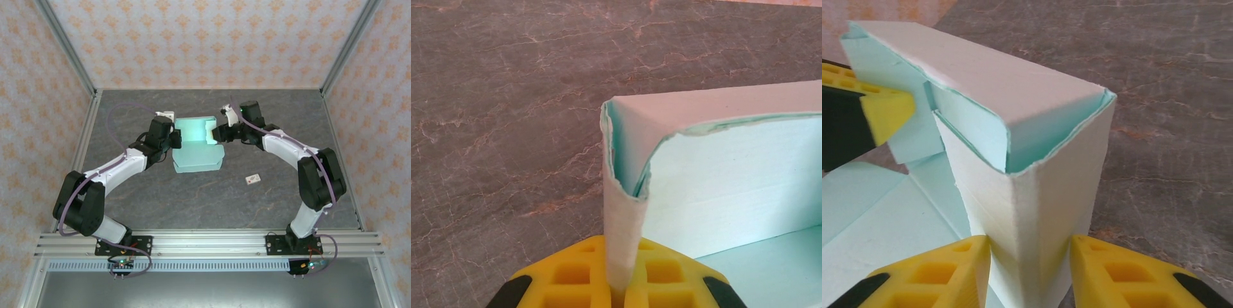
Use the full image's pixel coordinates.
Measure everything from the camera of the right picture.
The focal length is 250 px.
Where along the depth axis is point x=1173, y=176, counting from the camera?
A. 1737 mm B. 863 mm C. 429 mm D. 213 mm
D. 213 mm

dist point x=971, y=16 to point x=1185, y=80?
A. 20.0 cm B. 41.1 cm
B. 41.1 cm

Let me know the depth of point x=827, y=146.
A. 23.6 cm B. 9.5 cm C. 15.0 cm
C. 15.0 cm

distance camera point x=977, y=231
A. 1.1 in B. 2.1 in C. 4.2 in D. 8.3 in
C. 4.2 in

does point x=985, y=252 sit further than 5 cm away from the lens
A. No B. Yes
B. Yes

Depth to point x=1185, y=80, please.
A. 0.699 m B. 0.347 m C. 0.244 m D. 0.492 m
C. 0.244 m

